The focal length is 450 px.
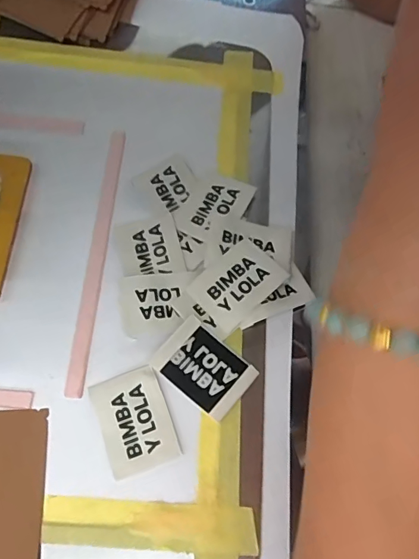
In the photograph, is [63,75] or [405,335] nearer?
[405,335]

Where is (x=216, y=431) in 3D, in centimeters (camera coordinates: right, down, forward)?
(0.4, 9.2, 26.4)

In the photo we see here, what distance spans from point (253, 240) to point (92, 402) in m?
0.150

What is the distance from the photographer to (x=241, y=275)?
29.6 cm

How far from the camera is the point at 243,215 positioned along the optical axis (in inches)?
12.67

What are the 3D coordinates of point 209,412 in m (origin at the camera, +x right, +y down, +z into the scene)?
(0.000, 0.081, 0.267)

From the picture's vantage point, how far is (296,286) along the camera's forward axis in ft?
1.004

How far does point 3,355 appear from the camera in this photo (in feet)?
0.904

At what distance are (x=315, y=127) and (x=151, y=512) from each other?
0.316m

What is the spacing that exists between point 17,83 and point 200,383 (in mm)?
276

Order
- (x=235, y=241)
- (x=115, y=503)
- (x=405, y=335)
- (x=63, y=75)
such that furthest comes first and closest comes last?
(x=63, y=75)
(x=235, y=241)
(x=115, y=503)
(x=405, y=335)

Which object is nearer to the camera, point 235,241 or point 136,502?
point 136,502

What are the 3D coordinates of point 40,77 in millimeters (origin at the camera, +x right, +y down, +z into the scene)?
(-132, -157, 372)

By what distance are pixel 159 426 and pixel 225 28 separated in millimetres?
347

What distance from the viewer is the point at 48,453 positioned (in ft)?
0.835

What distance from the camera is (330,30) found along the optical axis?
0.445 metres

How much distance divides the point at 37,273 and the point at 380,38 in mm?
368

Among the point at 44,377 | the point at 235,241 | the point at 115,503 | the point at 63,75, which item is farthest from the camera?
the point at 63,75

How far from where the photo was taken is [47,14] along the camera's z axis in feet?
1.248

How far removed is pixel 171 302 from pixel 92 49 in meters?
0.230

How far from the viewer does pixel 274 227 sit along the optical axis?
12.71 inches

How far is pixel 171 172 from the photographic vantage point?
1.095ft

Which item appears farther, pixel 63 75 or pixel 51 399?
pixel 63 75
